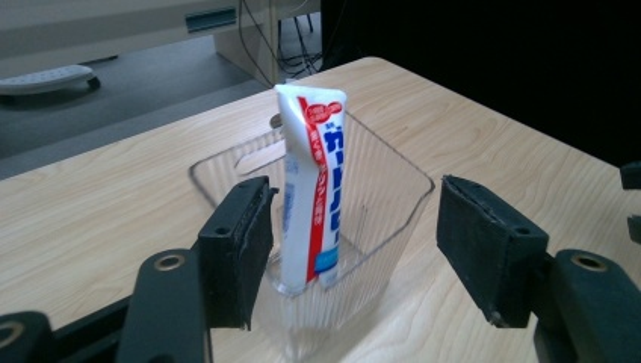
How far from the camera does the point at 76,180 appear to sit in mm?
316

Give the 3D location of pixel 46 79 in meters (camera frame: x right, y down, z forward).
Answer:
(-1.163, -0.432, 1.382)

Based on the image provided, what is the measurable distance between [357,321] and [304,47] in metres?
1.774

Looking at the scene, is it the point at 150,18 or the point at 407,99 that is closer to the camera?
the point at 407,99

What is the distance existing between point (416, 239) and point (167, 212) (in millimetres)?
223

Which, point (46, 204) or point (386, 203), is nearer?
point (386, 203)

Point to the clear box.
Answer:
[393, 189]

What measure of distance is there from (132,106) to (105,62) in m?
0.536

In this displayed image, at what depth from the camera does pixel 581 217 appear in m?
0.317

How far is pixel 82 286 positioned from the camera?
0.782 feet

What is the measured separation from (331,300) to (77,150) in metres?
1.379

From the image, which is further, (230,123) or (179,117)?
(179,117)

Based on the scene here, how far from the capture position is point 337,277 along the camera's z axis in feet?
0.548

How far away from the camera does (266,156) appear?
0.201 m

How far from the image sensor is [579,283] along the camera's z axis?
0.185 feet

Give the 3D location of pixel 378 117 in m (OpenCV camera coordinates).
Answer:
(0.079, -0.084, 0.432)

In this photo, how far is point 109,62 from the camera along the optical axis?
1.741 m

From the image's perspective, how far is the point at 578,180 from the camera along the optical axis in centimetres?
35.7
